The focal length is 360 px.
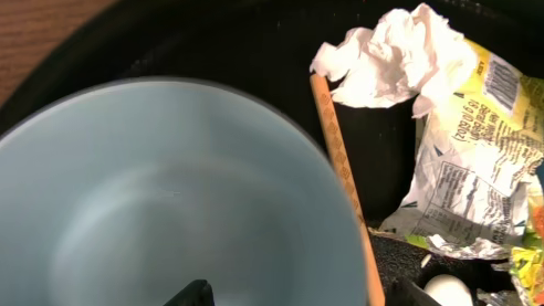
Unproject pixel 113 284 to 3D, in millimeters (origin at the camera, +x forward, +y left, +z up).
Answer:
(144, 62, -52)

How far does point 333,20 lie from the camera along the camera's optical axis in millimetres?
187

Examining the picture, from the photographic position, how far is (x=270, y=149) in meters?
0.132

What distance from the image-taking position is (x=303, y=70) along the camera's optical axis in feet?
0.584

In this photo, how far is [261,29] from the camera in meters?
0.183

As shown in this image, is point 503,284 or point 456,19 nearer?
point 503,284

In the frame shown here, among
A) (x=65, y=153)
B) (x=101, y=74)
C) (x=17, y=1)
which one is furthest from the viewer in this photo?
(x=17, y=1)

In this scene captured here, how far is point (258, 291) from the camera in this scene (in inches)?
5.65

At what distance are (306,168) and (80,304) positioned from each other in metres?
0.101

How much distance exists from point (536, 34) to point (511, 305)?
0.486 feet

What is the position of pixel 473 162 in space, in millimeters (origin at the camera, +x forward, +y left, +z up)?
(136, -80, -4)

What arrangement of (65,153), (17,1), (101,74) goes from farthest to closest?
(17,1)
(101,74)
(65,153)

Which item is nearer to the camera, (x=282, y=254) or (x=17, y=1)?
(x=282, y=254)

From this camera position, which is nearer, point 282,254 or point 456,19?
point 282,254

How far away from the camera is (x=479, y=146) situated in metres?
0.138

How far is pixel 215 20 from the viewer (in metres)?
0.181

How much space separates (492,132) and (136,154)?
143mm

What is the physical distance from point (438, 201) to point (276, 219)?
6.6cm

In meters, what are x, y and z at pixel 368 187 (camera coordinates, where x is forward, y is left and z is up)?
(0.162, -0.045, -0.016)

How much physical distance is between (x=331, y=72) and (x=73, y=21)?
0.412ft

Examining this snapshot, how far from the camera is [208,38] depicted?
179 millimetres

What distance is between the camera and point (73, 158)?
0.134 meters

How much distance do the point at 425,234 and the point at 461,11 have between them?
13.2 centimetres
